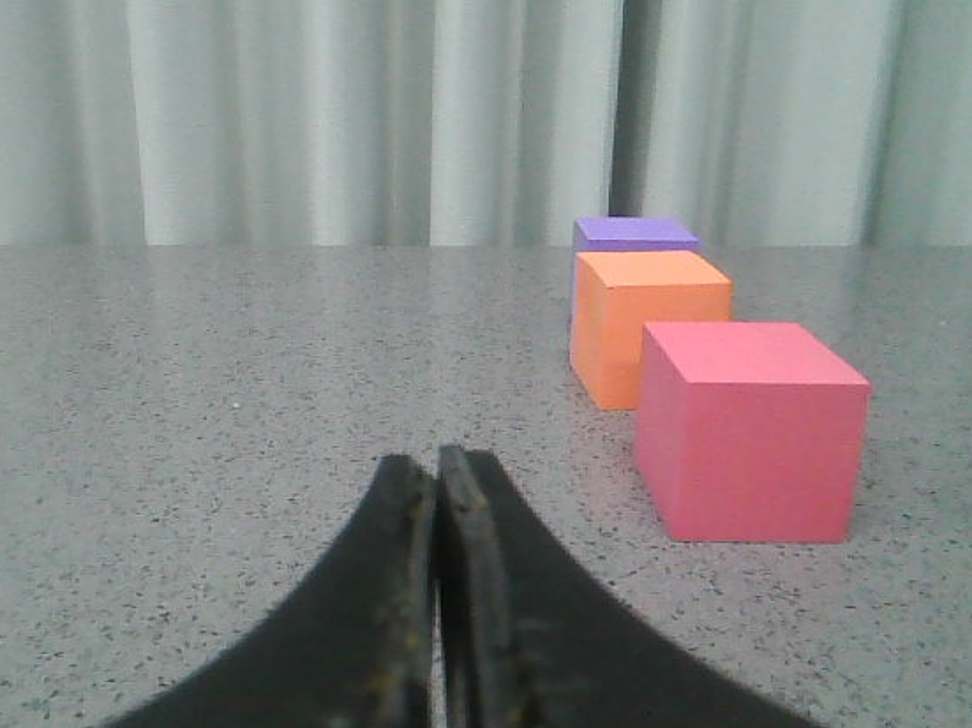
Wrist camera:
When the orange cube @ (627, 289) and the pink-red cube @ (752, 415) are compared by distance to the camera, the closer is the pink-red cube.
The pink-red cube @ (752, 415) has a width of 7.9 centimetres.
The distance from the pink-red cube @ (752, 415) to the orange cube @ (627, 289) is 11.1 centimetres.
